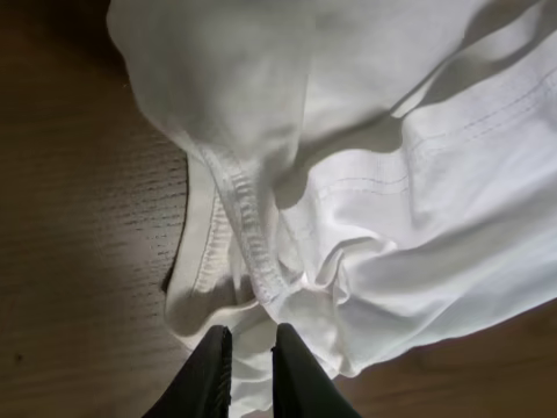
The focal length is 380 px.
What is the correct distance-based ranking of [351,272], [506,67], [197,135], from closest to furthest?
[197,135]
[506,67]
[351,272]

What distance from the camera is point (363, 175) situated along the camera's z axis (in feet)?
0.463

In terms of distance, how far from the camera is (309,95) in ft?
0.421

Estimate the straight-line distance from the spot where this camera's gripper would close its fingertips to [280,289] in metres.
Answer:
0.064

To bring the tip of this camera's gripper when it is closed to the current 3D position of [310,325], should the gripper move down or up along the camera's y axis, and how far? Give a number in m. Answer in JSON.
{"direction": "down", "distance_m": 0.021}

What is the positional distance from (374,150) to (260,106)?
0.145 feet

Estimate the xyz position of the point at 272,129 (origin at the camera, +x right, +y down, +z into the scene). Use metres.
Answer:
(-0.002, -0.027, 0.127)

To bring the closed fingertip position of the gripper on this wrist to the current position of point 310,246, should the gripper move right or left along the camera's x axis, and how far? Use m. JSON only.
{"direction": "right", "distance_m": 0.022}

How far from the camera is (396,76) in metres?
0.136

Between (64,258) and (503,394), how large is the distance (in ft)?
1.055

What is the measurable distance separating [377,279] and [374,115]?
0.080 metres

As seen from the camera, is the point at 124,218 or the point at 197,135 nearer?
the point at 197,135

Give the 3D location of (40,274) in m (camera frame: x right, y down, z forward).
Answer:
(-0.104, 0.029, 0.155)

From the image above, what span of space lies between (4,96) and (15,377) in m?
0.135

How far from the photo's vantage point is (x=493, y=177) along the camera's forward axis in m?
0.164

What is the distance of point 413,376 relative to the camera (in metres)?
0.260

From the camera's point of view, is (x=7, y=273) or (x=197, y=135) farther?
(x=7, y=273)

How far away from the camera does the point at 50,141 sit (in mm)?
135

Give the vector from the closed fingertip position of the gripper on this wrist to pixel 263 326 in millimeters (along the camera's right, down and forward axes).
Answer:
(2, 26, 96)

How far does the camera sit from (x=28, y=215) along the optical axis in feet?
0.472

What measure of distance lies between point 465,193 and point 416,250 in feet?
0.117

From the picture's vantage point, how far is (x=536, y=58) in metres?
0.144

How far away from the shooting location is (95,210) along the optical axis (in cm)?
15.1

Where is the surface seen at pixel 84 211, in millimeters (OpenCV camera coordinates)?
(-81, 1, 150)

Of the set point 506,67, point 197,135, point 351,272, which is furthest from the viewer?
point 351,272

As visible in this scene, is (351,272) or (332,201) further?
(351,272)

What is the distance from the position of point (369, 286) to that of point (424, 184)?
0.058 meters
